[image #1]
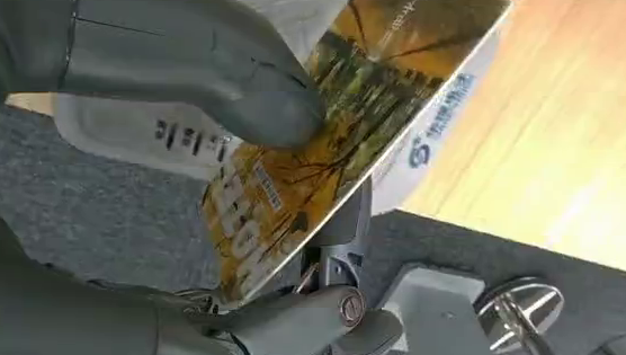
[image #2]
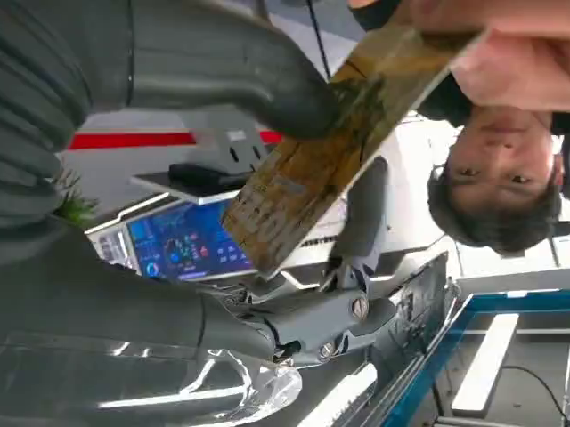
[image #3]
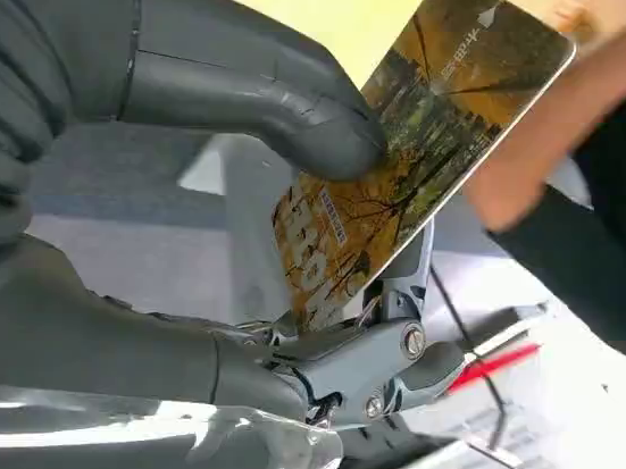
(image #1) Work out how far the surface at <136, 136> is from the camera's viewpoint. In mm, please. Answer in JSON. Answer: {"answer_mm": 176}
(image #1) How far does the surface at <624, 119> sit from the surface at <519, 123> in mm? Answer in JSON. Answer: {"answer_mm": 52}
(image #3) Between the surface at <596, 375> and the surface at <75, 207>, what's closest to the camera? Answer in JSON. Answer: {"answer": "surface at <75, 207>"}
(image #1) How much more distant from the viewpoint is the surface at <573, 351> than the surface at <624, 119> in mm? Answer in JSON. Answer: {"answer_mm": 1562}
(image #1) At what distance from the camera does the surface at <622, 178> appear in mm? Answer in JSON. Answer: {"answer_mm": 238}
